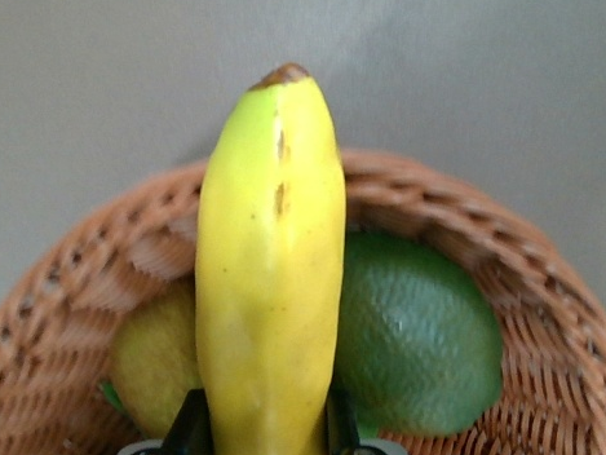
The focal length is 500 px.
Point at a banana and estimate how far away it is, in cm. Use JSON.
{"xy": [270, 211], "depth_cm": 11.8}
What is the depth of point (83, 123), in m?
0.218
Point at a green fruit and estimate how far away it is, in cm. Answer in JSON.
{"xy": [420, 338], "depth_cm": 15.7}
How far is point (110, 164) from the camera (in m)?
0.221
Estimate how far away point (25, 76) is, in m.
0.215
